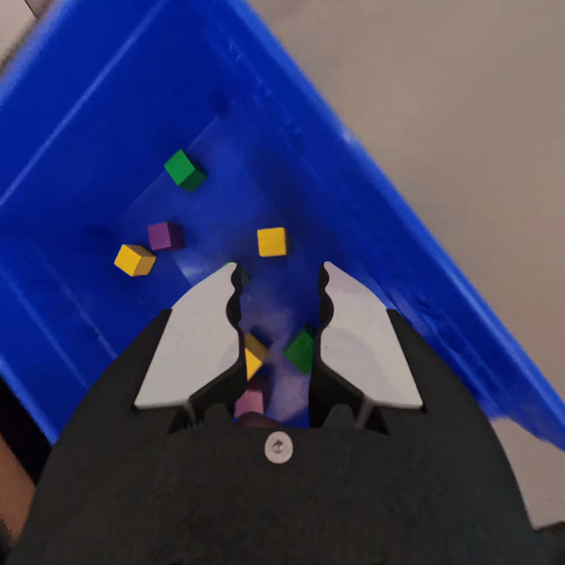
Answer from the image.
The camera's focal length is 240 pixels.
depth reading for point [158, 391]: 6.4 centimetres
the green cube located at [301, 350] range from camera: 17.9 centimetres
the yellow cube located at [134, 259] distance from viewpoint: 20.1 centimetres
